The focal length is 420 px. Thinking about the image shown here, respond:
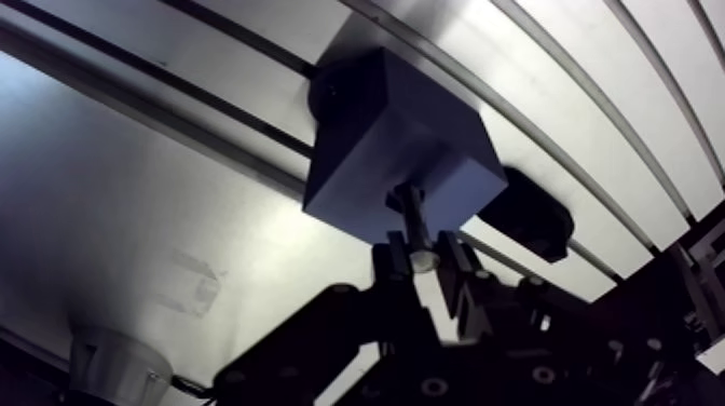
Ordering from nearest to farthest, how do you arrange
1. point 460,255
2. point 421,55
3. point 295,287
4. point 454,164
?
point 460,255 → point 454,164 → point 421,55 → point 295,287

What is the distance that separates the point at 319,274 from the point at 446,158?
18.4 cm

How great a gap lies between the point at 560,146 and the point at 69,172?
0.364 meters

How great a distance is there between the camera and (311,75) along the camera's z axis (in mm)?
237

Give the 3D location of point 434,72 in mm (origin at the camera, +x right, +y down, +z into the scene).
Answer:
(50, -78, 227)

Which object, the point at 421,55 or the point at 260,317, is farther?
the point at 260,317

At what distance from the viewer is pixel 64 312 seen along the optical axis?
0.421m

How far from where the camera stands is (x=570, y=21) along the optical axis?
19.6cm

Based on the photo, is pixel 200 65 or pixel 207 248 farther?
pixel 207 248

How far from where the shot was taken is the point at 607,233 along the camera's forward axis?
31.0 cm

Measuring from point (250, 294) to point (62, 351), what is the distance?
1.360 feet

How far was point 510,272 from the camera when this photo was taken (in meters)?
0.345

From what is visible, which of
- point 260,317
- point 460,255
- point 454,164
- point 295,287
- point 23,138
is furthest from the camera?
point 260,317

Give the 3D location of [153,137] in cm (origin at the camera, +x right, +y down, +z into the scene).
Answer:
(-12.6, -4.6, 24.8)

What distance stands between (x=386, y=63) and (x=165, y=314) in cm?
34.0

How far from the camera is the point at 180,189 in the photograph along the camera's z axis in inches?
10.99

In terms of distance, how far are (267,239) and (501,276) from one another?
0.677ft

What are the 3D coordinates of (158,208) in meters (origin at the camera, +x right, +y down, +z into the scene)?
(-0.144, 0.001, 0.293)

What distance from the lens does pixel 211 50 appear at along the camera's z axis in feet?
0.727

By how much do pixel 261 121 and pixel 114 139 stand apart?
0.105 meters

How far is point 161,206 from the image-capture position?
29.1 cm

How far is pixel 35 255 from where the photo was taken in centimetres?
34.7

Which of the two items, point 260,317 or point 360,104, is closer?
point 360,104
